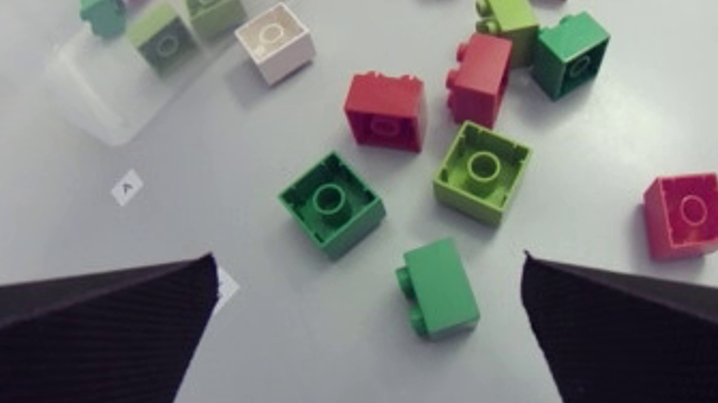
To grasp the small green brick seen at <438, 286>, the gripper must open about 2.3 centimeters.
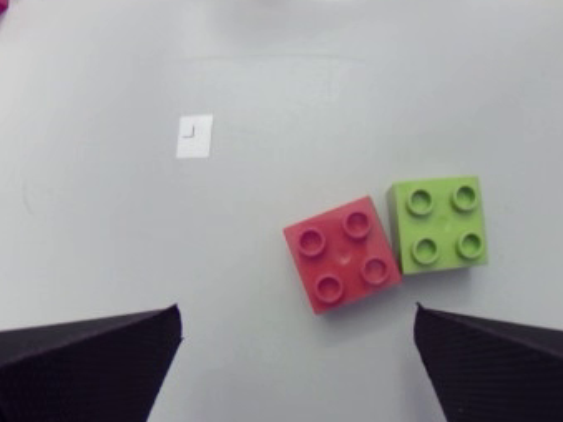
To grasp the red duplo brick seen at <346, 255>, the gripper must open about 3.1 centimeters.
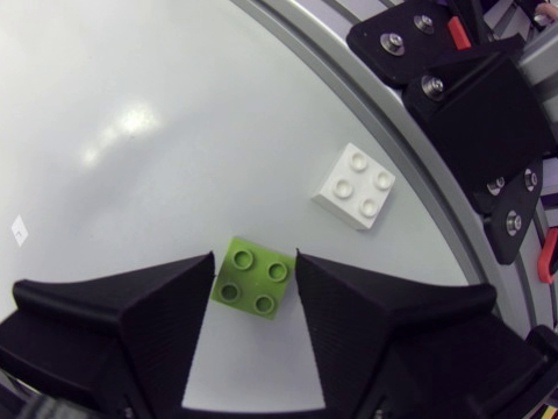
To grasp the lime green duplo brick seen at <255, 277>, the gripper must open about 3.1 centimeters.
